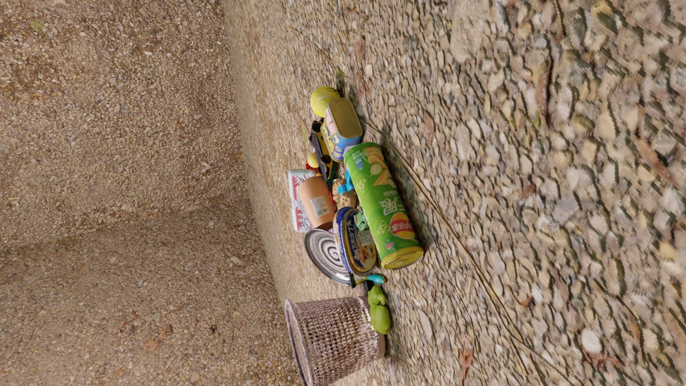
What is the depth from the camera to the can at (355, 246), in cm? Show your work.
Edge pixels: (343, 207), (365, 276)
Actual span across the line of sight ≈ 15.4 cm
Span in the image = √((365 − 343)² + (276 − 207)²) = 72 px
Focal length ≈ 490 px
Depth = focal length × actual span / span in the image = 490 × 15.4 / 72 = 104.8 cm
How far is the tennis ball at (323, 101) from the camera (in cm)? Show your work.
Edge pixels: (333, 88), (313, 112)
Actual span across the line of sight ≈ 6.6 cm
Span in the image = √((333 − 313)² + (112 − 88)²) = 31 px
Depth = focal length × actual span / span in the image = 490 × 6.6 / 31 = 104.3 cm
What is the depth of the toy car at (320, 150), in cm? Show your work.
Edge pixels: (313, 122), (329, 179)
Actual span across the line of sight ≈ 14.5 cm
Span in the image = √((329 − 313)² + (179 − 122)²) = 59 px
Depth = focal length × actual span / span in the image = 490 × 14.5 / 59 = 120.4 cm
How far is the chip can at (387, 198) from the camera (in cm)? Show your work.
Edge pixels: (354, 146), (404, 267)
Actual span across the line of sight ≈ 22.2 cm
Span in the image = √((404 − 354)² + (267 − 146)²) = 131 px
Depth = focal length × actual span / span in the image = 490 × 22.2 / 131 = 83.0 cm
